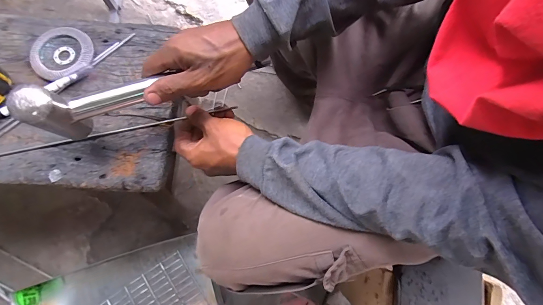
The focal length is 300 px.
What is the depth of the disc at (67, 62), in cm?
41.4
